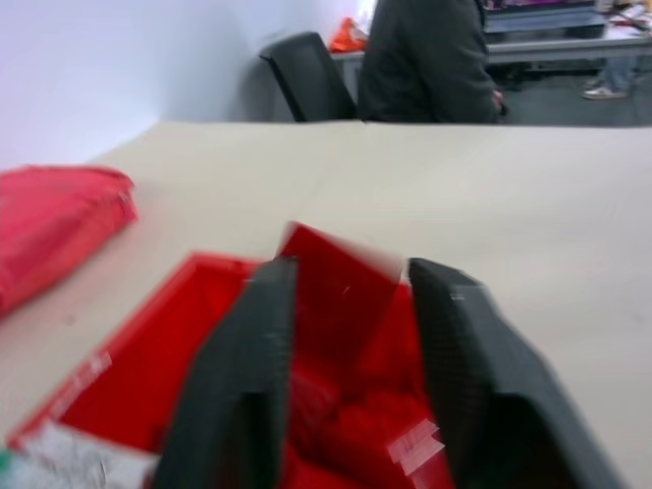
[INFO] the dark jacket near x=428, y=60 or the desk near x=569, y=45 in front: the dark jacket
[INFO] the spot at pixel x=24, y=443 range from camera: 6 in
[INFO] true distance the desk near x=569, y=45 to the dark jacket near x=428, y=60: 20 in
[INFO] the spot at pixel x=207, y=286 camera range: 10 in
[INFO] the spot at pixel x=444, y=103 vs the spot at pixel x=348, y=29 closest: the spot at pixel x=444, y=103
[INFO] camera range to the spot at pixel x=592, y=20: 43 in
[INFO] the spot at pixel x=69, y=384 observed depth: 7 in
